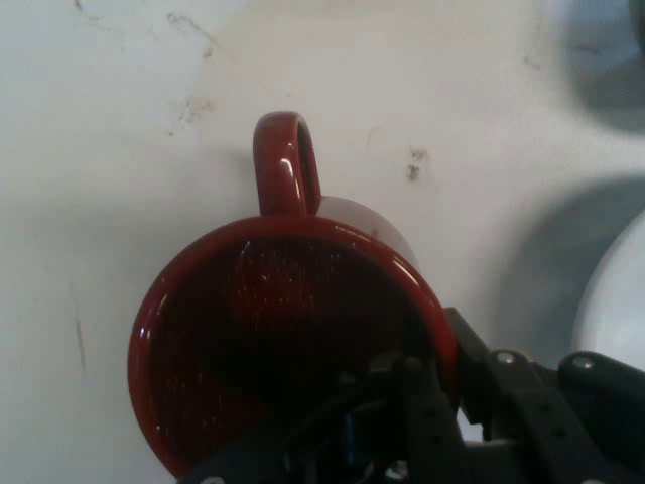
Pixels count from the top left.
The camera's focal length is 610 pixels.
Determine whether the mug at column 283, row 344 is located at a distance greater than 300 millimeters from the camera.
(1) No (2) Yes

(1)

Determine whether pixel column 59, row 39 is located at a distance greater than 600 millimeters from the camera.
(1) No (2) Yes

(1)

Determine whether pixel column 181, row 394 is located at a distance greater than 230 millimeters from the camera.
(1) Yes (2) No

(2)

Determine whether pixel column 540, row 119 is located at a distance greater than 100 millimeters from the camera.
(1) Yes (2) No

(1)

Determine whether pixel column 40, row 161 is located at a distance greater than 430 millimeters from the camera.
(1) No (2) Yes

(1)

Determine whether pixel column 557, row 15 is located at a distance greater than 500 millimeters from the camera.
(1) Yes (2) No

(2)

